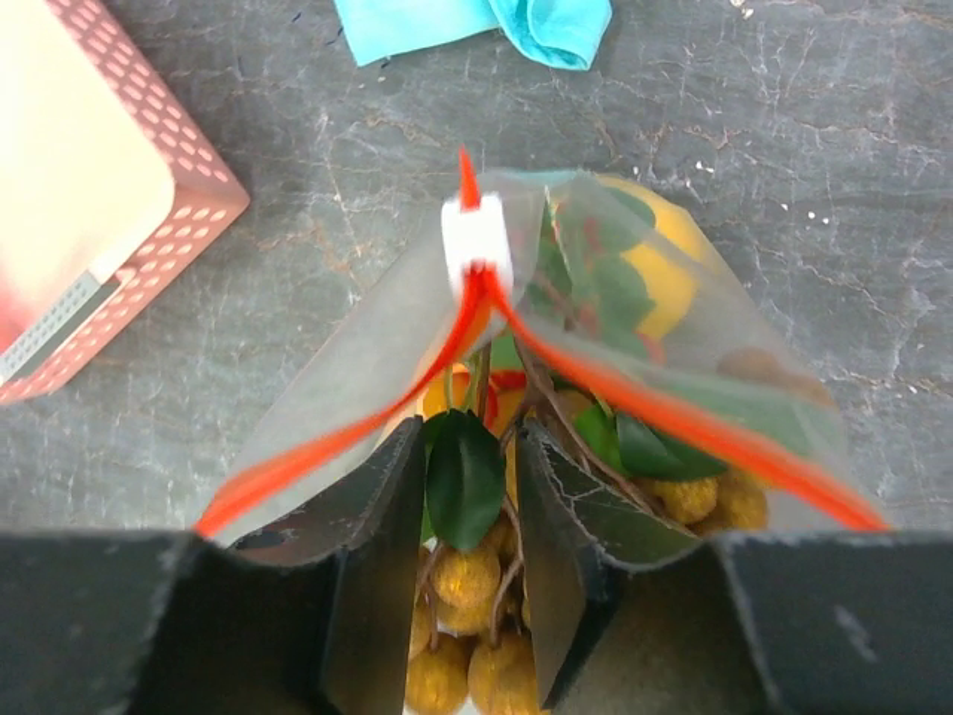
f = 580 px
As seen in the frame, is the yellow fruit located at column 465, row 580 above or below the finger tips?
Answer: below
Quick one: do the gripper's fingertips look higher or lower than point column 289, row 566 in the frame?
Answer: higher
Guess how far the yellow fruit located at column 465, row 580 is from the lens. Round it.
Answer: 16 centimeters
